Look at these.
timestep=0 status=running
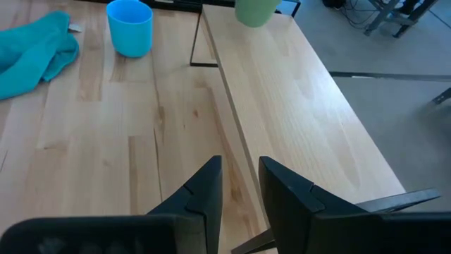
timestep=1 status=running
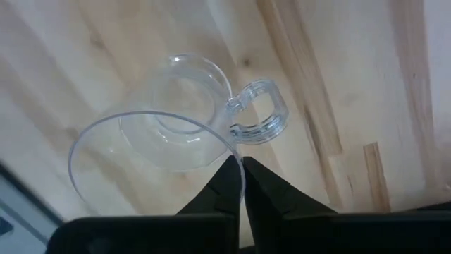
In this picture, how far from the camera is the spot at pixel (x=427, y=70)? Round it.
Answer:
17 centimetres
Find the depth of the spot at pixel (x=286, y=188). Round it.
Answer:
7 centimetres
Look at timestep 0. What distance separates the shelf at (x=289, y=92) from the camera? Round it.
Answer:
34 centimetres
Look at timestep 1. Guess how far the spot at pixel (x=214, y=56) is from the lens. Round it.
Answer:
18 centimetres
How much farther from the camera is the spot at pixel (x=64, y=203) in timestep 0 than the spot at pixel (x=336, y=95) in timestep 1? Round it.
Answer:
13 centimetres
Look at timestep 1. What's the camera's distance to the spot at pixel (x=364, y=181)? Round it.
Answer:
22 centimetres
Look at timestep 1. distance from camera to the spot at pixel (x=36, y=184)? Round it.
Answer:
26 centimetres
